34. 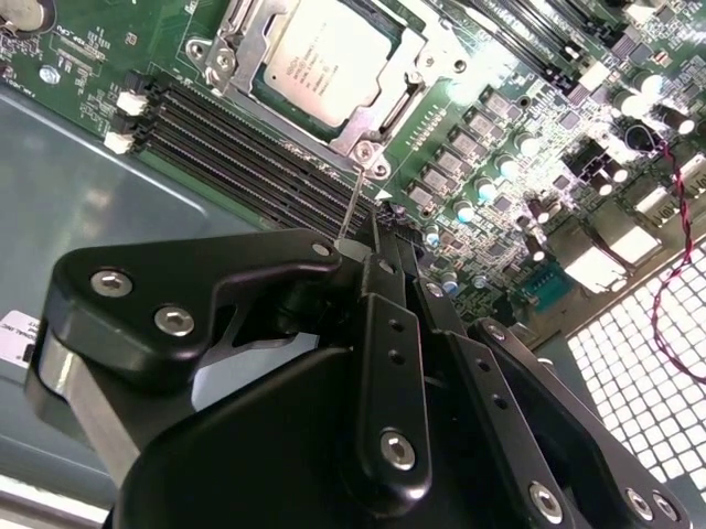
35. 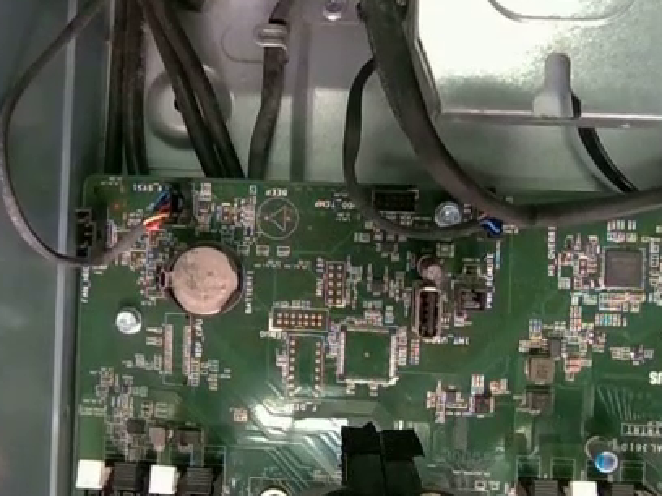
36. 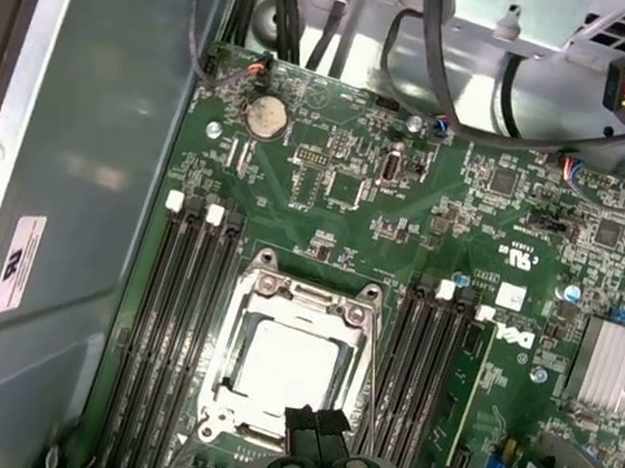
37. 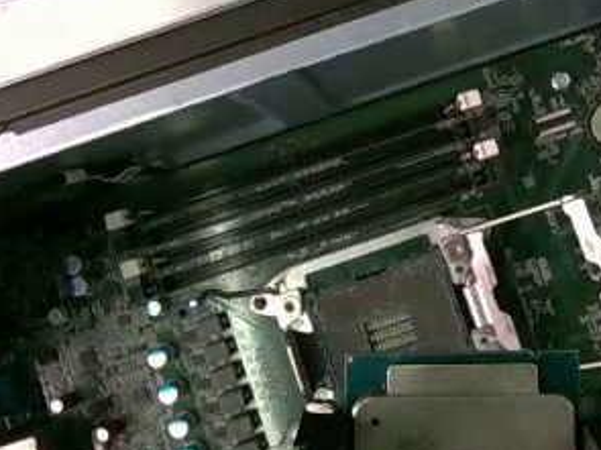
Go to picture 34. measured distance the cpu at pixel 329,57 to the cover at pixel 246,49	1.3 inches
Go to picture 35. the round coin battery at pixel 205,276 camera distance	7.4 inches
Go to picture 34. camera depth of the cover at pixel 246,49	6.8 inches
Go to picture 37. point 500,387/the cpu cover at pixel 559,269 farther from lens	The cpu cover at pixel 559,269
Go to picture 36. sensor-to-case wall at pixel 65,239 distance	6.8 inches
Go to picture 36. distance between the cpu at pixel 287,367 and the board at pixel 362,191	3.7 inches
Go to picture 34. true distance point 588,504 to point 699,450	3.7 inches
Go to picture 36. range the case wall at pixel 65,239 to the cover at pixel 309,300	4.7 inches
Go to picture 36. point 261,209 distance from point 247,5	4.3 inches
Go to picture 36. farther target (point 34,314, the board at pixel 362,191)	The board at pixel 362,191
